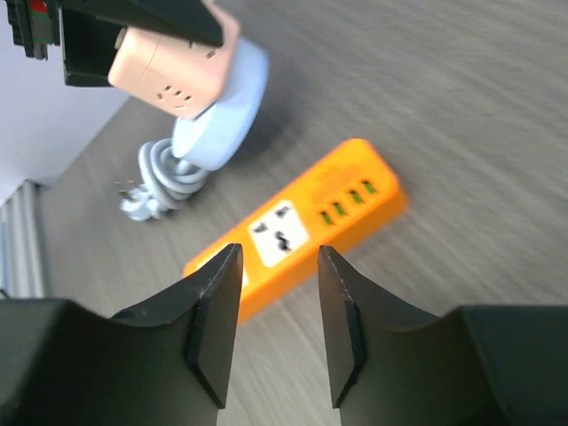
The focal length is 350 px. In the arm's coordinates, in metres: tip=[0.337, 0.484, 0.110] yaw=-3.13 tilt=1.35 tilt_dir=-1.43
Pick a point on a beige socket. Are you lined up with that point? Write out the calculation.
Beige socket: pixel (176, 74)
Where the gripper would land if it went straight down: (347, 293)
Offset right in the picture ≈ -0.052 m
Offset up in the picture ≈ 0.105 m
Picture right, in the arm's axes = (cos(yaw), sin(yaw)) = (cos(-3.13), sin(-3.13)) = (-1.000, -0.012)
Picture up, in the arm's axes = (-sin(yaw), cos(yaw)) = (0.012, -1.000)
Move = offset right × picture right + offset up × picture up = -0.052 × (-1.000, -0.012) + 0.105 × (0.012, -1.000) = (0.053, -0.104) m
New position = tip + move = (0.337, 0.484) + (0.053, -0.104) = (0.390, 0.380) m
Length of the move = √(0.053² + (-0.104)²) = 0.117 m
Lined up (within 0.02 m)? 0.117 ≥ 0.02, so no
